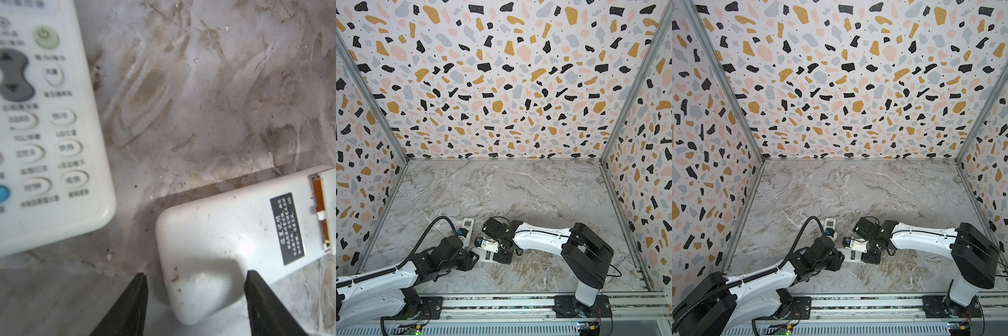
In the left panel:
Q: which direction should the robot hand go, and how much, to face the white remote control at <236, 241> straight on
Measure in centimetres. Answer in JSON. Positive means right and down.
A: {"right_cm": 2, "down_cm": -1}
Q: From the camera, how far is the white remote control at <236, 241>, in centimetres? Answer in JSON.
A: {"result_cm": 10}
